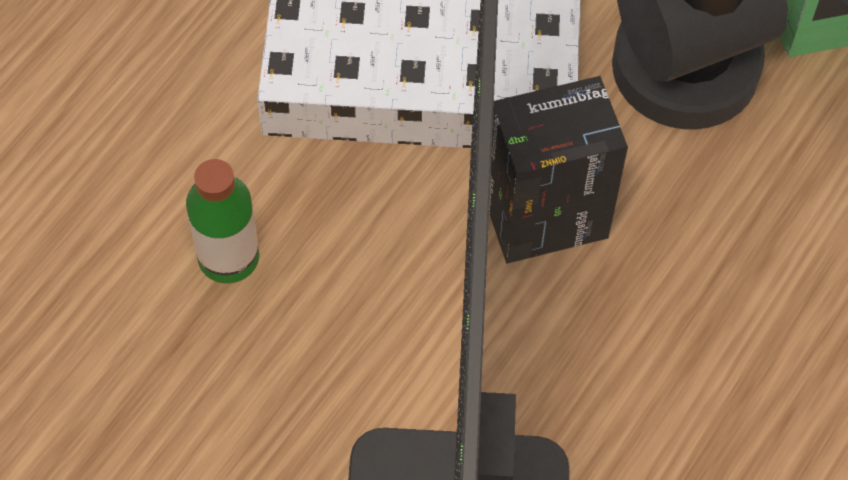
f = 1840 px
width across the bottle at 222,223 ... 0.05 metres.
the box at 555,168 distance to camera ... 1.39 metres.
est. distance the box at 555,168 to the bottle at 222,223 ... 0.26 metres.
